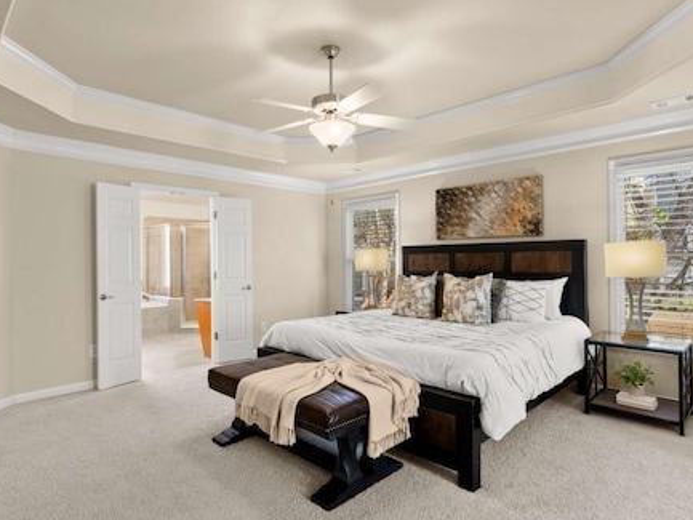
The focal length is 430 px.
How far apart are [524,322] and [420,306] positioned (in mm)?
964

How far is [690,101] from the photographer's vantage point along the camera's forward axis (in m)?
3.34

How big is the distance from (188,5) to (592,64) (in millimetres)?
2962

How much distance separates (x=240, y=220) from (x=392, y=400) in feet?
12.0

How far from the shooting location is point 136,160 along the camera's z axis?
184 inches

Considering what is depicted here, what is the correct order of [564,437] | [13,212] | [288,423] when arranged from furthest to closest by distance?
[13,212] → [564,437] → [288,423]

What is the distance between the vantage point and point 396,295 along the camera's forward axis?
4.59 m

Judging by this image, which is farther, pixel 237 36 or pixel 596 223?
pixel 596 223

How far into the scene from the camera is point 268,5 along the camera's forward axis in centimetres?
249

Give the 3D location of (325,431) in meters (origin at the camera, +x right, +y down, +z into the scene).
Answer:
(-0.11, 0.88, 2.22)

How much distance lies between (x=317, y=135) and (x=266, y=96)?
102 centimetres

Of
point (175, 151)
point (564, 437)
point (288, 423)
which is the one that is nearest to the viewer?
point (288, 423)

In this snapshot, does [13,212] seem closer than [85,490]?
No

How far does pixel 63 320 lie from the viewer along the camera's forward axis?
4.19 meters

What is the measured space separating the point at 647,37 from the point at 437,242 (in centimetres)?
282

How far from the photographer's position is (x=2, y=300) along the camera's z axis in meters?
3.82

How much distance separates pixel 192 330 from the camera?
8200 millimetres

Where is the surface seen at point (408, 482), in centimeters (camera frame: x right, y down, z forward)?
(36, 129, 251)

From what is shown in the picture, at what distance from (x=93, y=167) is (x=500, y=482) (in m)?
4.55

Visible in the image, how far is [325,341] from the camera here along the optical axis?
134 inches

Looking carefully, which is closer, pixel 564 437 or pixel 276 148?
pixel 564 437

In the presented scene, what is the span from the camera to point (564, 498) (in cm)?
234

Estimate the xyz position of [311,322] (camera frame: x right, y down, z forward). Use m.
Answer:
(-0.32, 0.55, 3.84)
